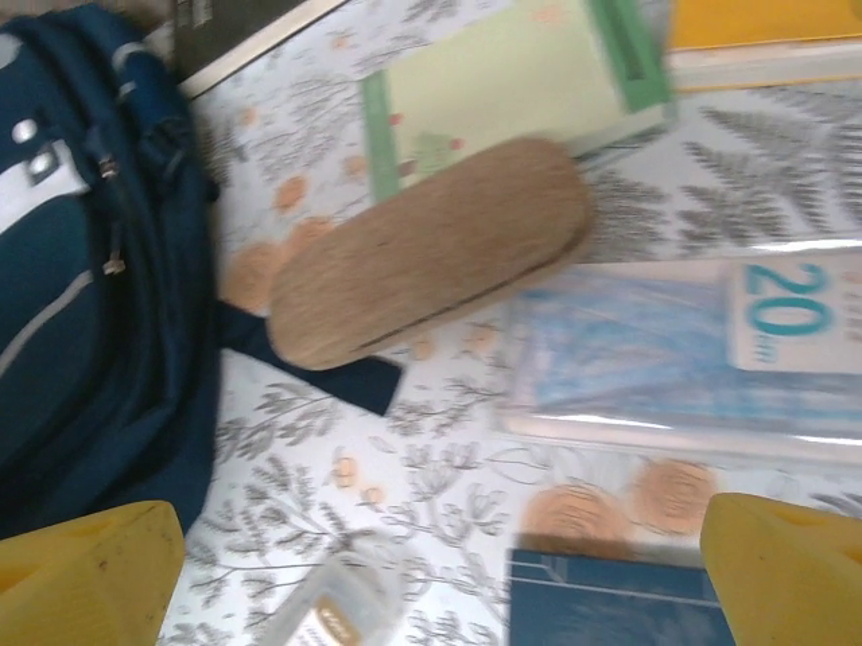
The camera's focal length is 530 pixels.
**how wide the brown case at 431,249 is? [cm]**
Around 6.1 cm.

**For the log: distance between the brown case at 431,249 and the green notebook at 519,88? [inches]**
Around 4.3 in.

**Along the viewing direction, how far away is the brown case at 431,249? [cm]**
Around 21.8 cm.

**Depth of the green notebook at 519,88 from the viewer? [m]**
Around 0.265 m.

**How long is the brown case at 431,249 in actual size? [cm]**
Around 15.8 cm.

